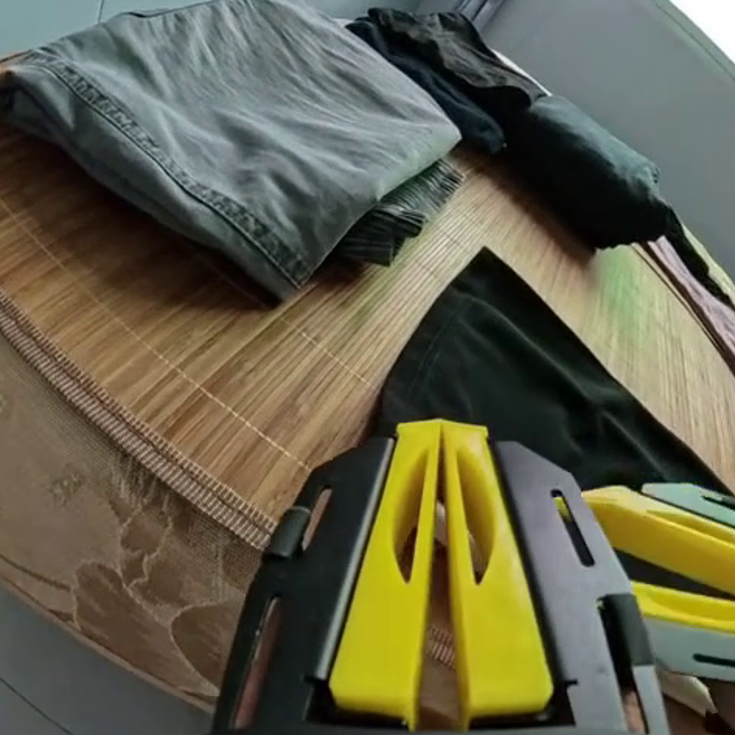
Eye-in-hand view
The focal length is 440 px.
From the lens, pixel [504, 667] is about six centimetres away.
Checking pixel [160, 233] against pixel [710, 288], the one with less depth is pixel [160, 233].
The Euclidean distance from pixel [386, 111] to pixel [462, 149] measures twenty-five centimetres.
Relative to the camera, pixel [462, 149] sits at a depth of sixty-two centimetres.
